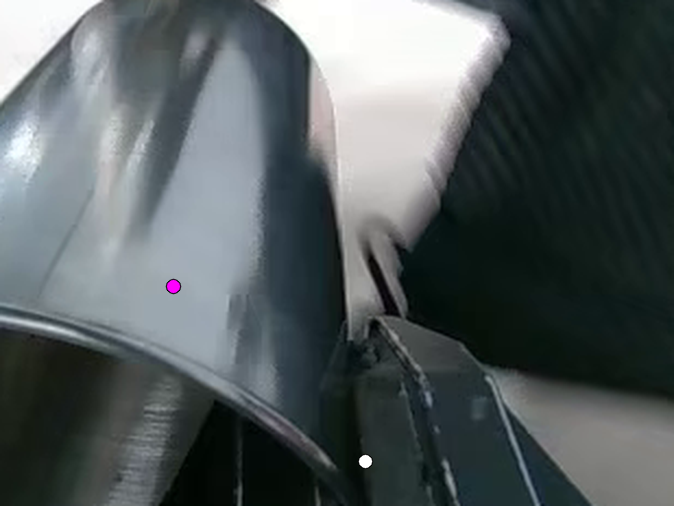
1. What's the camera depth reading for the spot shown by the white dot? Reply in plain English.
Maybe 6.7 centimetres.
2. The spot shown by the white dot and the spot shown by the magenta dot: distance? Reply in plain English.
Straight line: 2.0 centimetres.
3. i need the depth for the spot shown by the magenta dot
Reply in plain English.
Somewhere near 6.6 centimetres.
